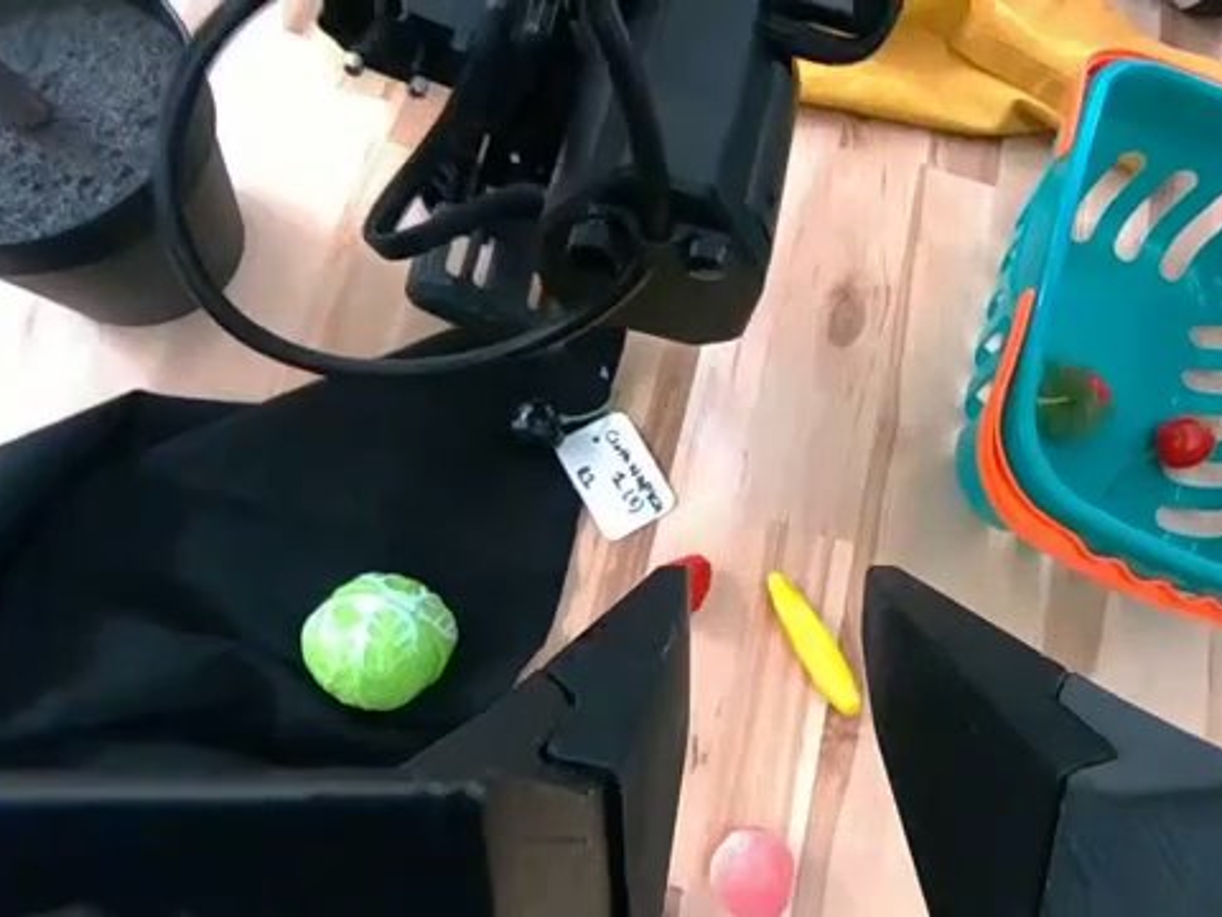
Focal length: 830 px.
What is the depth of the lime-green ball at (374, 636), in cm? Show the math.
Real span ≈ 4.9 cm
Endpoints: (330, 593), (426, 688)
Span in pixels = √((426 - 330)² + (688 - 593)²) = 135 px
Depth = focal length · real span / span in pixels = 830 · 4.9 / 135 = 30.1 cm
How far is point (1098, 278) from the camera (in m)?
0.433
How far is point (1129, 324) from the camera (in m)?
0.429
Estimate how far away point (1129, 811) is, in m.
0.052
